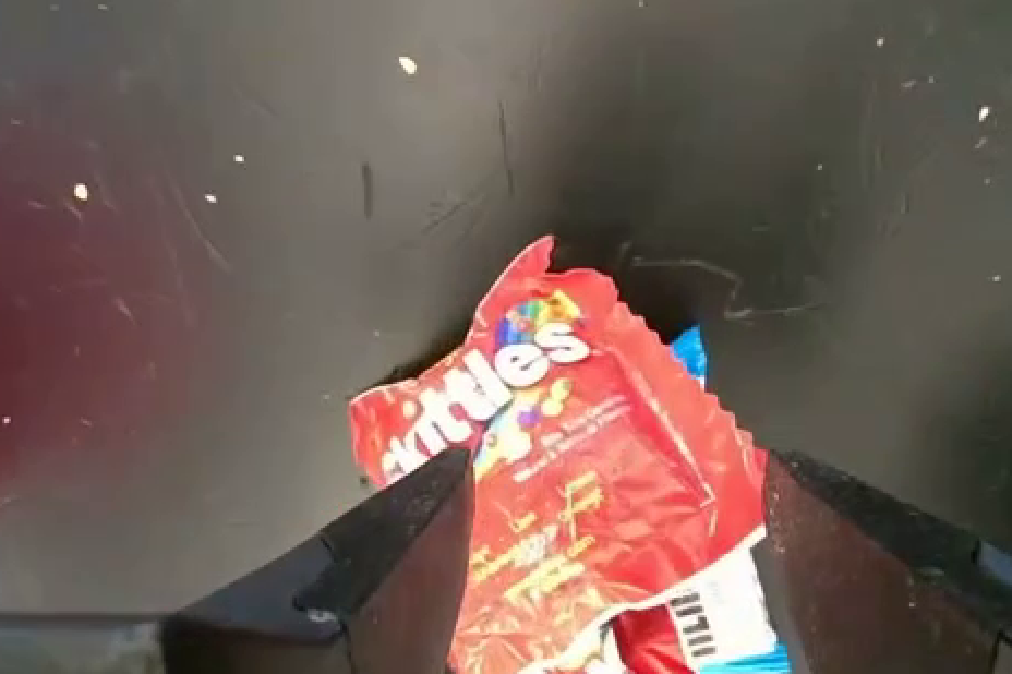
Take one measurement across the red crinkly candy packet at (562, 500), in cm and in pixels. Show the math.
Actual span ≈ 5.8 cm
Edge pixels: (462, 348), (634, 608)
Span in pixels = √((634 - 462)² + (608 - 348)²) = 312 px
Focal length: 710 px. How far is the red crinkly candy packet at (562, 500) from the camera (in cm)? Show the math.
Distance from the camera = focal length · actual span / span in pixels = 710 · 5.8 / 312 = 13.2 cm
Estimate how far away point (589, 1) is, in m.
0.135
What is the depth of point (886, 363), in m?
0.156
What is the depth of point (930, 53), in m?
0.135
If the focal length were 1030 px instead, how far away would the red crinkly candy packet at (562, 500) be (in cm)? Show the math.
Distance from the camera = focal length · actual span / span in pixels = 1030 · 5.8 / 312 = 19.1 cm
